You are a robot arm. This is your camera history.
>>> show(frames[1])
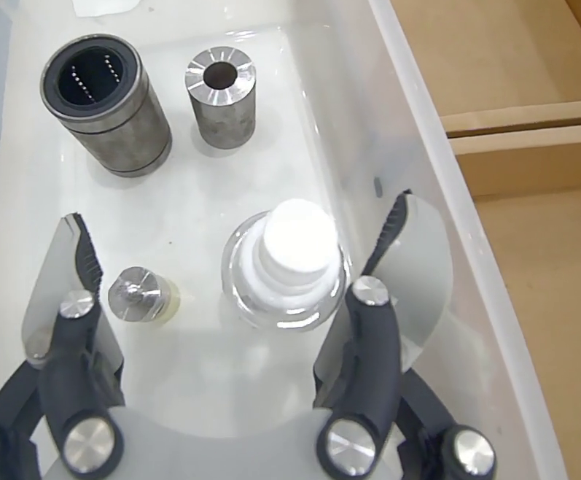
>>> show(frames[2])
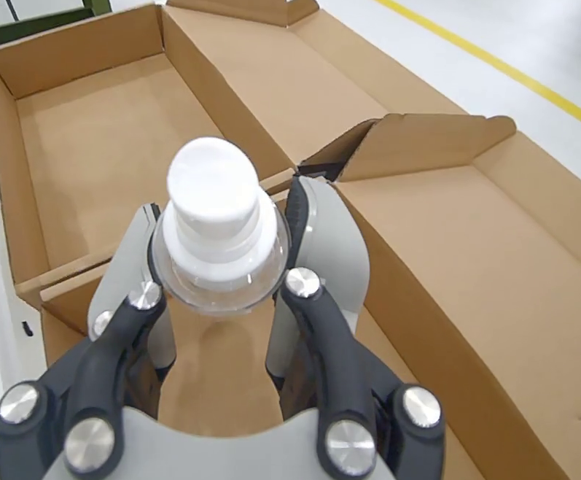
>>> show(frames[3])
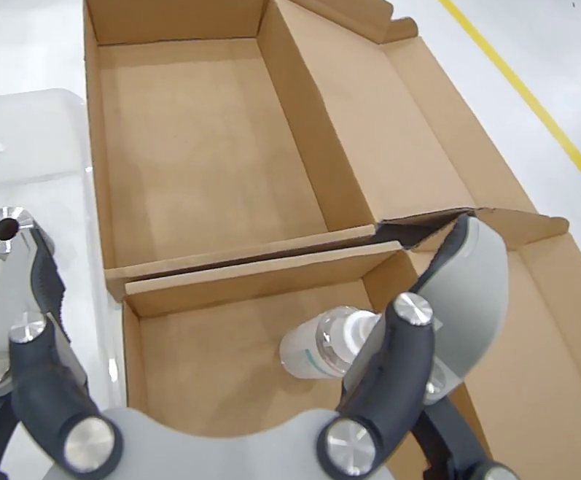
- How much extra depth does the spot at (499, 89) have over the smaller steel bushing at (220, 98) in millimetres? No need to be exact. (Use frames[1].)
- ~72 millimeters
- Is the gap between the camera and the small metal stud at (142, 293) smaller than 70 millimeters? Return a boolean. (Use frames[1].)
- false
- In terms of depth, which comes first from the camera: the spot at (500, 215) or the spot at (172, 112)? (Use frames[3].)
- the spot at (500, 215)
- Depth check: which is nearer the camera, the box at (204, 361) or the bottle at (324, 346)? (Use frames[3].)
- the bottle
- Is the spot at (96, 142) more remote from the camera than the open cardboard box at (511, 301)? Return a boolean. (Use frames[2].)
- true
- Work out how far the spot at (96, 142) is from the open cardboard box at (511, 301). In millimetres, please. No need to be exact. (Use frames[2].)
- ~404 millimeters
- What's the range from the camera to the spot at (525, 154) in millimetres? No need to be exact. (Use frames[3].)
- ~1456 millimeters
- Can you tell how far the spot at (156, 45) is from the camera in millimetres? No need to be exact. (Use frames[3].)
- ~396 millimeters
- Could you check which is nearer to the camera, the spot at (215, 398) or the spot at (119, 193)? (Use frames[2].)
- the spot at (215, 398)
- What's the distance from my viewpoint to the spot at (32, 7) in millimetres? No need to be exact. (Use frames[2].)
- ~1391 millimeters
